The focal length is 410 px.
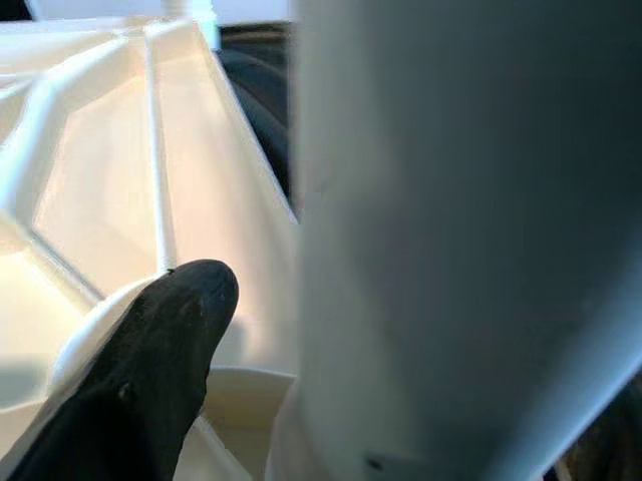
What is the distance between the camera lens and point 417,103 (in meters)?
0.064

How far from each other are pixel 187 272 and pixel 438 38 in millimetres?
61

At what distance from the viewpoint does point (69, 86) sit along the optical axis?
285 mm

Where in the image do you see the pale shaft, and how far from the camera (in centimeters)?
[460,229], 5.9 centimeters

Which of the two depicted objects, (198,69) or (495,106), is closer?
(495,106)

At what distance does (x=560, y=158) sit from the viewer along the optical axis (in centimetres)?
5.2

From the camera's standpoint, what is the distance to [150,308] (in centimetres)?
6.7

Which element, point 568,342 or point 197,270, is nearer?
point 568,342

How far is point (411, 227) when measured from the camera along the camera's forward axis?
6.4 cm

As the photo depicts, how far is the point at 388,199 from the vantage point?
6.9cm

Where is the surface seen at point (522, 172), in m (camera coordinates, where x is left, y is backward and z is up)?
(-0.027, -0.054, 0.009)

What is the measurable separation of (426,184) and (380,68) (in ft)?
0.074

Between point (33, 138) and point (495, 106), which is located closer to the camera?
point (495, 106)

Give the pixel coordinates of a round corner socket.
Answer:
[236, 387]

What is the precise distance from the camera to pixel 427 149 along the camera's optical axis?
63mm

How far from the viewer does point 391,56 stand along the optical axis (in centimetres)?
6.6

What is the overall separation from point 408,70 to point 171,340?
0.060 meters

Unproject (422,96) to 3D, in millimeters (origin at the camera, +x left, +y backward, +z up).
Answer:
(-16, -63, 22)

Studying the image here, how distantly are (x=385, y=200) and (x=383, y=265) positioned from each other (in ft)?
0.037
